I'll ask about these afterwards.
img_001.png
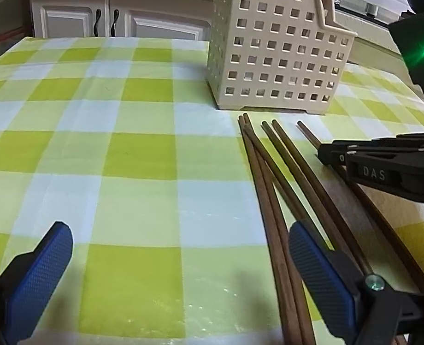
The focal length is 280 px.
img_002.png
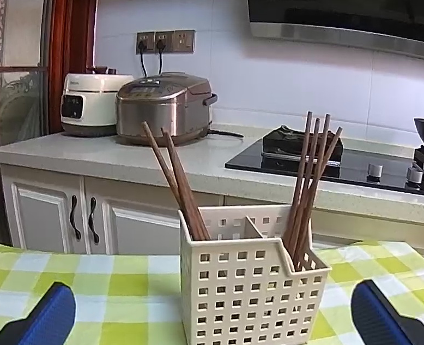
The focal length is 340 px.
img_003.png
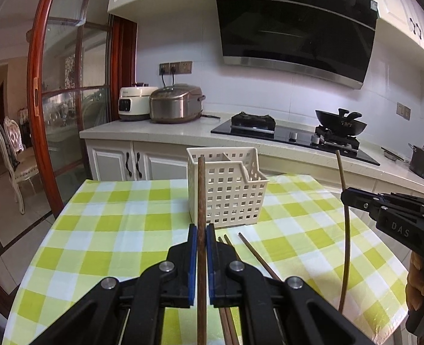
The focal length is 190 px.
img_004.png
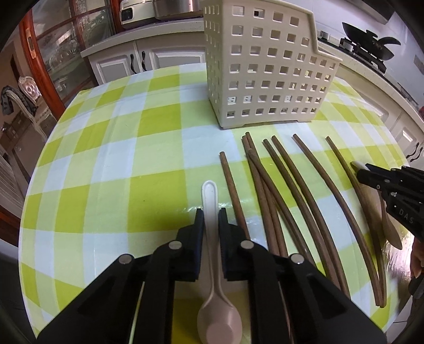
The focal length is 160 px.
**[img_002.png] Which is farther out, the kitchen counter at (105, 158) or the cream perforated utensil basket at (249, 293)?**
the kitchen counter

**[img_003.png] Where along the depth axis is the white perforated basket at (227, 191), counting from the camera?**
33.3 centimeters

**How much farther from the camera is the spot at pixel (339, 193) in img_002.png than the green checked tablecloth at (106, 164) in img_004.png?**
45.6 centimeters

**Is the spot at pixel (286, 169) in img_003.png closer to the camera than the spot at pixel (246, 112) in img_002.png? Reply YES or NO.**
YES

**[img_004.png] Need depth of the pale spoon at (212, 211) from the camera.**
13.3 centimeters

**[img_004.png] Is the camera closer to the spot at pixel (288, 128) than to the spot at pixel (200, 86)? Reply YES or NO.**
YES

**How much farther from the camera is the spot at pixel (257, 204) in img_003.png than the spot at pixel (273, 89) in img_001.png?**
8.0 centimeters

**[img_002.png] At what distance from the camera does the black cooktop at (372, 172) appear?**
69.9 centimeters

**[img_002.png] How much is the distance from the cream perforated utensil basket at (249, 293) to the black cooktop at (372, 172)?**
52.5 centimeters

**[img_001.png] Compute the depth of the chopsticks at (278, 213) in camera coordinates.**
19.6 centimeters

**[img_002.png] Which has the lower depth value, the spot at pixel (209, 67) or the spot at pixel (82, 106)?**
the spot at pixel (82, 106)

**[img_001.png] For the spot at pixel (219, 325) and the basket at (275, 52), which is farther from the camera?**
the basket at (275, 52)

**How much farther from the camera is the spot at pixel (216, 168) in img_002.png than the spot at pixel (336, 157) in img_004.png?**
58.6 centimeters

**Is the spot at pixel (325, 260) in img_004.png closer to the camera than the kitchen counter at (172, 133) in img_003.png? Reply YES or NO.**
YES

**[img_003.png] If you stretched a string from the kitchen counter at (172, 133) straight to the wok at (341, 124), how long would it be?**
76.4 centimeters

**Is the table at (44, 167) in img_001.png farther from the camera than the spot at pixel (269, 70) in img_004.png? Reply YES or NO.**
YES

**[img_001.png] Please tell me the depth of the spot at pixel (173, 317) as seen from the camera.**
13.7 centimeters

